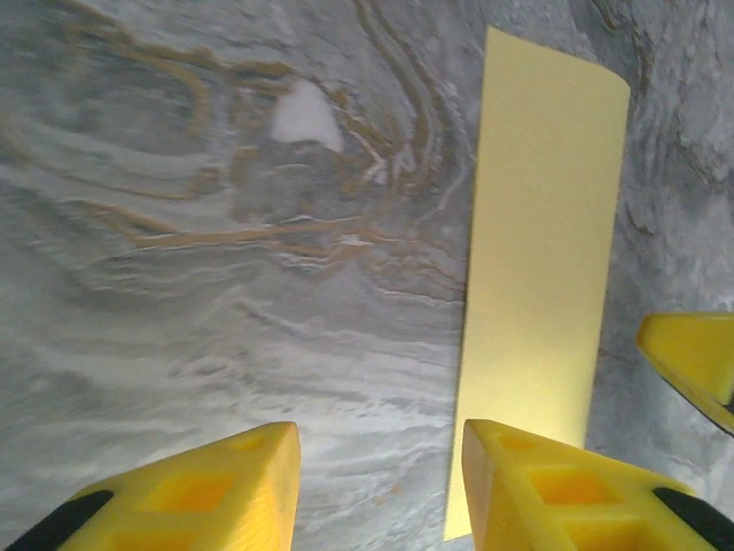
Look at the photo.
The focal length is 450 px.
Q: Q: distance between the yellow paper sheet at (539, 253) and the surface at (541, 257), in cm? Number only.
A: 0.3
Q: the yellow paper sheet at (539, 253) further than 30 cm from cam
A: no
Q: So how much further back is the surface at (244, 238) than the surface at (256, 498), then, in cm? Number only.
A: 5.3
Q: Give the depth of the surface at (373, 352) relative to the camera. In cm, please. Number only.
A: 14.7
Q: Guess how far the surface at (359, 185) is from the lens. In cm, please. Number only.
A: 13.6
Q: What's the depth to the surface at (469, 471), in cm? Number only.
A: 8.7
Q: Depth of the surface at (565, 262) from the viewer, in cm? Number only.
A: 20.8
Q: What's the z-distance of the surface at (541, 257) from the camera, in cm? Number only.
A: 19.6
